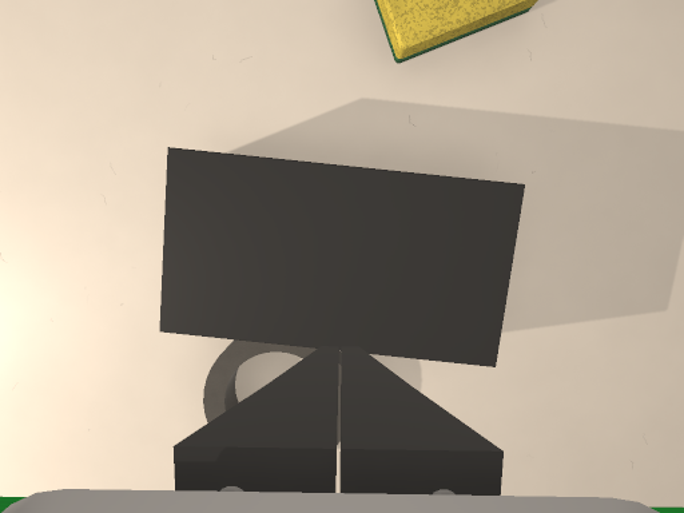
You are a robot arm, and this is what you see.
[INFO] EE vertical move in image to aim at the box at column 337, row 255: Up.
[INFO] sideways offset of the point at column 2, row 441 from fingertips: 0.274 metres to the left.
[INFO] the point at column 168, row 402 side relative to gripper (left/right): Left.
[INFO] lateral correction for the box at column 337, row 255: 0.002 metres to the left.
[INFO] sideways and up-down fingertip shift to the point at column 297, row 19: 0.030 metres to the left, 0.195 metres up.
